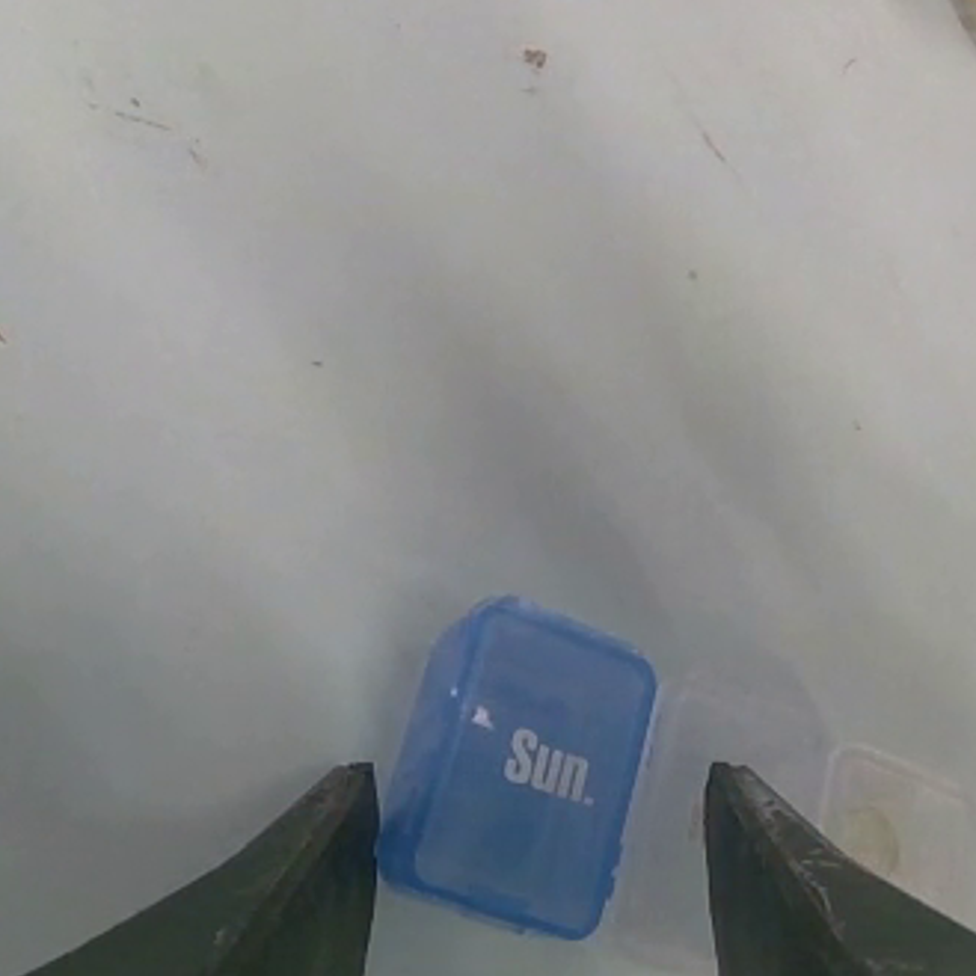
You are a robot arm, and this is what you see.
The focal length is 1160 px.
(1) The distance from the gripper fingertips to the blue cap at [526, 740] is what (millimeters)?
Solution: 4 millimeters
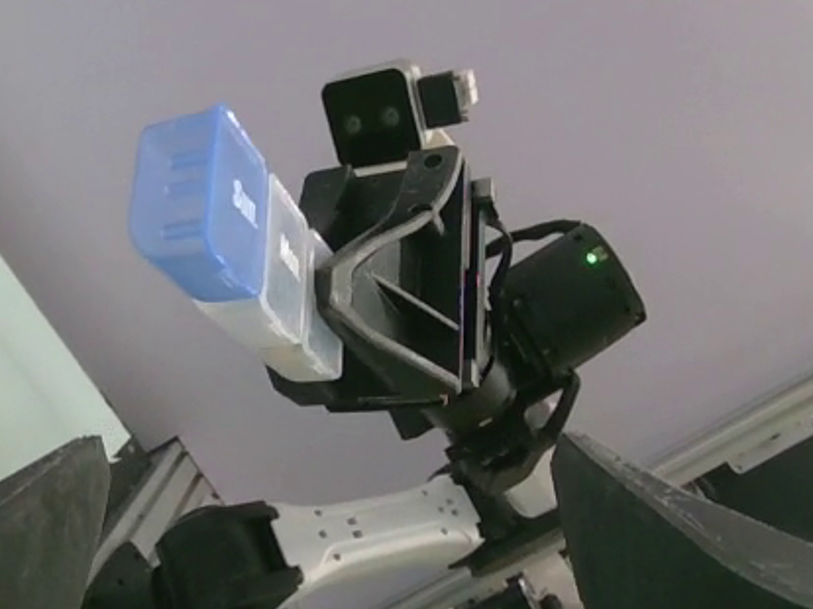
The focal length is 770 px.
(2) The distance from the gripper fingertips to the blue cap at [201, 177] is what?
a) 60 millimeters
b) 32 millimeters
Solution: a) 60 millimeters
